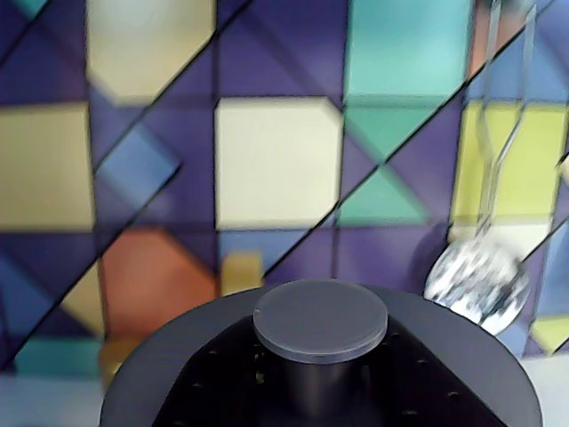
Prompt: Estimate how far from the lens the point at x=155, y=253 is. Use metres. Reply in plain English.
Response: It's 0.275 meters away.

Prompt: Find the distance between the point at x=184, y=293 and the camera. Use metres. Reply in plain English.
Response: Depth: 0.284 meters.

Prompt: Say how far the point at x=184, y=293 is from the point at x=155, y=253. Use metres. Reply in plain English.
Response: It comes to 0.025 meters.

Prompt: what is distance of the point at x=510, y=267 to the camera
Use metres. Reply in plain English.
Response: That's 0.288 meters.

